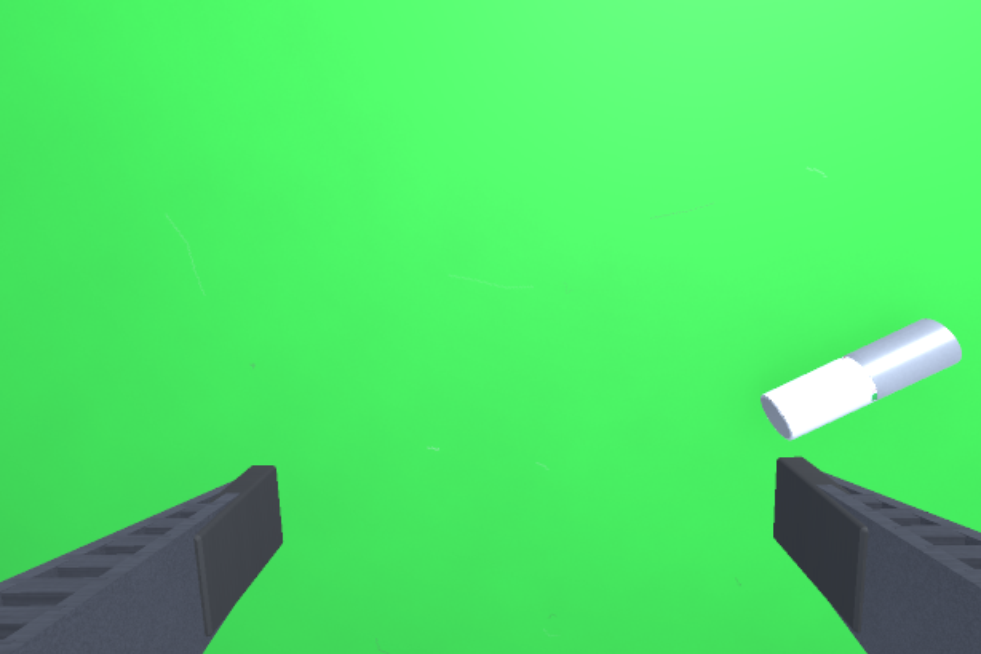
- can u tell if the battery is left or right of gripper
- Right.
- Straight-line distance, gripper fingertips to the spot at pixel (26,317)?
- 15.4 cm.
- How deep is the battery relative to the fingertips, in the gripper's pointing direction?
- 3.2 cm.
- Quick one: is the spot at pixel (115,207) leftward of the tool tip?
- Yes.
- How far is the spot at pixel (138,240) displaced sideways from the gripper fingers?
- Left 11.0 cm.
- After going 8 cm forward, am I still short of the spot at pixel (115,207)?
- No.
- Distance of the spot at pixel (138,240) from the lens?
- 14.7 cm.
